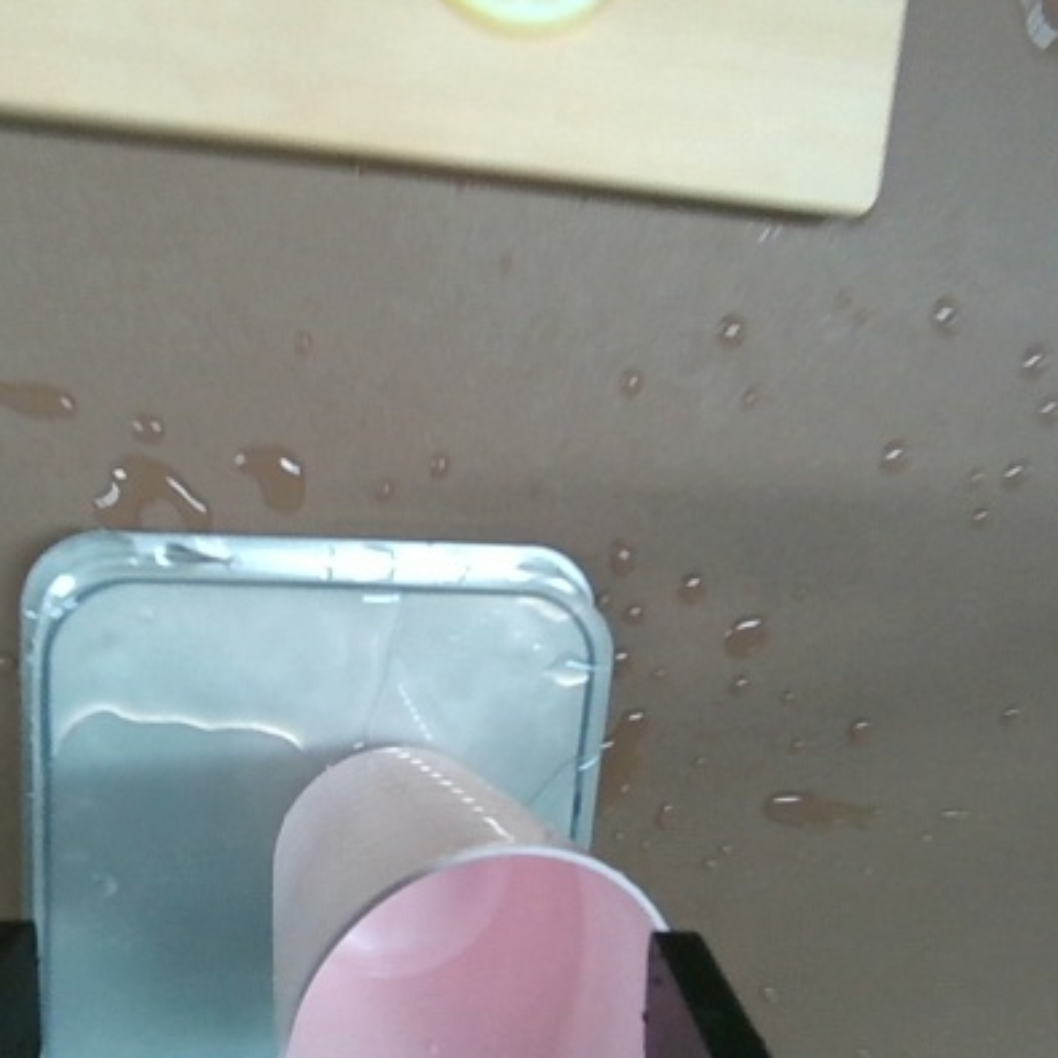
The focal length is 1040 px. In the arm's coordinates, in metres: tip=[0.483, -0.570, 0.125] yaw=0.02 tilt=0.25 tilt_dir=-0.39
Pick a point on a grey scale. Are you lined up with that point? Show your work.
Grey scale: at (191, 745)
Spot straight below the gripper: (323, 917)
Offset right in the picture ≈ -0.021 m
Offset up in the picture ≈ 0.011 m
Picture right, in the arm's axes = (cos(yaw), sin(yaw)) = (cos(0.02), sin(0.02)) = (1.000, 0.020)
Picture up, in the arm's axes = (-sin(yaw), cos(yaw)) = (-0.020, 1.000)
Move = offset right × picture right + offset up × picture up = -0.021 × (1.000, 0.020) + 0.011 × (-0.020, 1.000) = (-0.021, 0.011) m
Goal = tip + move = (0.483, -0.570) + (-0.021, 0.011) = (0.462, -0.559) m
Distance to move = √((-0.021)² + 0.011²) = 0.024 m
Lined up (within 0.02 m)? 0.024 ≥ 0.02, so no
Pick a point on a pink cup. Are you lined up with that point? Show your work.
Pink cup: at (470, 1024)
Spot straight below the gripper: (323, 917)
Offset right in the picture ≈ 0.036 m
Offset up in the picture ≈ -0.046 m
Picture right, in the arm's axes = (cos(yaw), sin(yaw)) = (cos(0.02), sin(0.02)) = (1.000, 0.020)
Picture up, in the arm's axes = (-sin(yaw), cos(yaw)) = (-0.020, 1.000)
Move = offset right × picture right + offset up × picture up = 0.036 × (1.000, 0.020) + (-0.046) × (-0.020, 1.000) = (0.037, -0.045) m
Goal = tip + move = (0.483, -0.570) + (0.037, -0.045) = (0.520, -0.615) m
Distance to move = √(0.037² + (-0.045)²) = 0.058 m
Lined up (within 0.02 m)? 0.058 ≥ 0.02, so no
